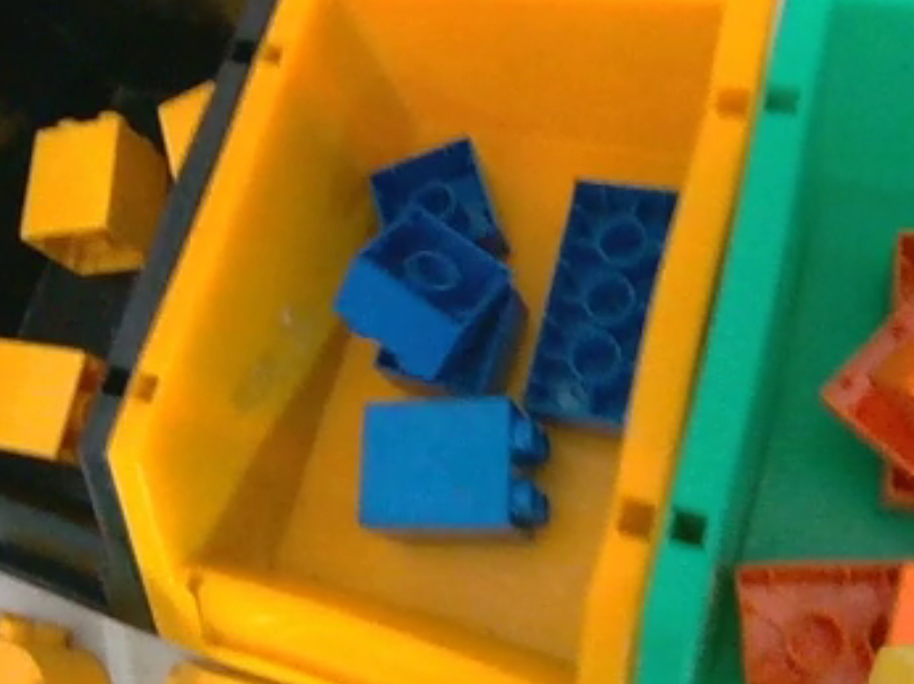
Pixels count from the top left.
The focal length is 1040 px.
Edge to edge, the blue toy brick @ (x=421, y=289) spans 36 mm.
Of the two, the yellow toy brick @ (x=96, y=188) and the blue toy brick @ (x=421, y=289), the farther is the yellow toy brick.
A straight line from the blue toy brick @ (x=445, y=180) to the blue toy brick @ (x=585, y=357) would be 68 mm long.
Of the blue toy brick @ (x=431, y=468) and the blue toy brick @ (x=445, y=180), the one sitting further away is the blue toy brick @ (x=445, y=180).
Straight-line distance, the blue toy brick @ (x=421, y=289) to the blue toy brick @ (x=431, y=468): 45 mm.
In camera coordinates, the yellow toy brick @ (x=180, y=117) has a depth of 320 mm.
